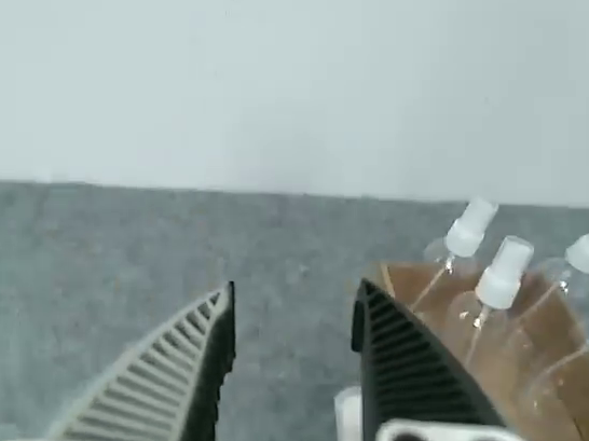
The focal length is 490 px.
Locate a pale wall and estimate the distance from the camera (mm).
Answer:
(292, 67), 426 mm

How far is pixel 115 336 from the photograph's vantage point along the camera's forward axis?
1.078ft

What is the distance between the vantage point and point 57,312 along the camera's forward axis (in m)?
0.335

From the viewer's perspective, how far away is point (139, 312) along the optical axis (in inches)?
13.54

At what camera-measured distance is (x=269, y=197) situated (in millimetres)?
451

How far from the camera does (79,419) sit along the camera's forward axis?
0.080 metres

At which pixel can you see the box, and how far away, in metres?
(584, 391), 0.344 metres

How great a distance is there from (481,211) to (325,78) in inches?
7.65

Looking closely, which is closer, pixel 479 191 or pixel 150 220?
pixel 150 220

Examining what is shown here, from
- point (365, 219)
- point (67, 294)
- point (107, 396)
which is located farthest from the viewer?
point (365, 219)

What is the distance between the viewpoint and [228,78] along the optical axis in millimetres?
420

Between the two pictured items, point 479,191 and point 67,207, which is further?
point 479,191

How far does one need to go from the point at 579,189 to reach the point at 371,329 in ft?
1.740

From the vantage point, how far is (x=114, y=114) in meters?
0.423

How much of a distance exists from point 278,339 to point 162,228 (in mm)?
139

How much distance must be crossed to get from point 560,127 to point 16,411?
20.57 inches

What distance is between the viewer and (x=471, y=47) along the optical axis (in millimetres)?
434

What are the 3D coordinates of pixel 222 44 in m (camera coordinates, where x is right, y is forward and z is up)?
(-0.059, 0.403, 0.146)

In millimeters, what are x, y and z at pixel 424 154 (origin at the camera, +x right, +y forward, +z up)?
(133, 498, 67)
